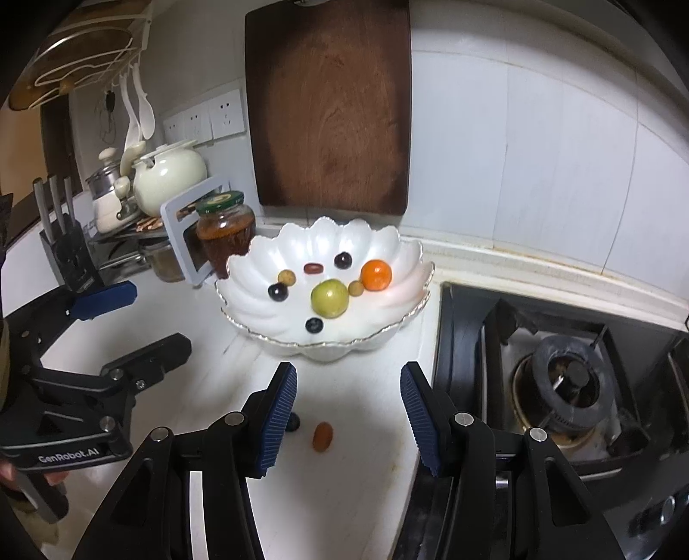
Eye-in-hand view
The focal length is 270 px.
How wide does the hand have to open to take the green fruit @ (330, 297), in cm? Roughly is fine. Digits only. 5
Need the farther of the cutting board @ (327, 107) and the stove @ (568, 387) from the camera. cutting board
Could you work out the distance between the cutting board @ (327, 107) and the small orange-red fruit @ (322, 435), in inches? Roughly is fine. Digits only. 16
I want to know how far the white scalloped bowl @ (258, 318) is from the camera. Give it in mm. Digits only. 339
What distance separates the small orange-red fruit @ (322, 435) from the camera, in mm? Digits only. 220
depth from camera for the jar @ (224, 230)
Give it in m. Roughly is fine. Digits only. 0.37
